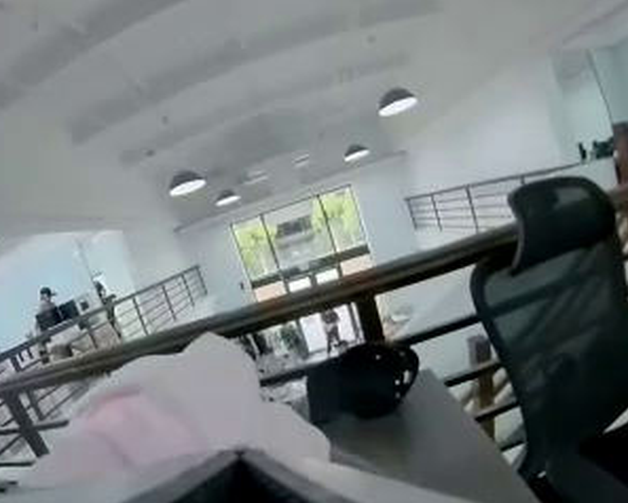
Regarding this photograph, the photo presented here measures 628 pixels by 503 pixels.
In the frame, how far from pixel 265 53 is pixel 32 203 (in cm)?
355.2

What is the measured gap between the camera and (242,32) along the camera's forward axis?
3.579 meters

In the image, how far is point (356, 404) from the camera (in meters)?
0.697

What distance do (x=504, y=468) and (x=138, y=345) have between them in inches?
38.37

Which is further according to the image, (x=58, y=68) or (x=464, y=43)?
(x=464, y=43)

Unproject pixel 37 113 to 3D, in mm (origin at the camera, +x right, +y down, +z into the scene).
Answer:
(-3284, -1854, 2901)

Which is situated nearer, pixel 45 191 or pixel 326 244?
pixel 45 191

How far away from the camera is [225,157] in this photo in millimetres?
6393

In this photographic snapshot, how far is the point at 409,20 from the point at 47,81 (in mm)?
4781

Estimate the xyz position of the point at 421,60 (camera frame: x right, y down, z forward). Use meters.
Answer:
(1.919, -3.251, 5.166)

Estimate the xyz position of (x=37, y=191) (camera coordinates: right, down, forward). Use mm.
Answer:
(-3265, -837, 2944)

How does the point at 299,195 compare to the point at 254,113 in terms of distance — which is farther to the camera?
the point at 299,195

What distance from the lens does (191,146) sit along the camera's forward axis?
5.470m

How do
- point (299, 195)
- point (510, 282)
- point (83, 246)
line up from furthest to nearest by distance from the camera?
1. point (299, 195)
2. point (83, 246)
3. point (510, 282)

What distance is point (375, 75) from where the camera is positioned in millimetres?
5376

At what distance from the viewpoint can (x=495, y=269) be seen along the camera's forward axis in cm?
70.3

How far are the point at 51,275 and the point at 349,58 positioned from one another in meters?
6.328

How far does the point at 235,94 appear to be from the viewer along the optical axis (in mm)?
4679

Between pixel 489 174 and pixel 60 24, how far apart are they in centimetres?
577.7

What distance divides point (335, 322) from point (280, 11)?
5875mm

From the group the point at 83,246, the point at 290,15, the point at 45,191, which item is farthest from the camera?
the point at 83,246

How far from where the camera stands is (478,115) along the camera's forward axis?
15.236ft

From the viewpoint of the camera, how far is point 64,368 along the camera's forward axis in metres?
0.826
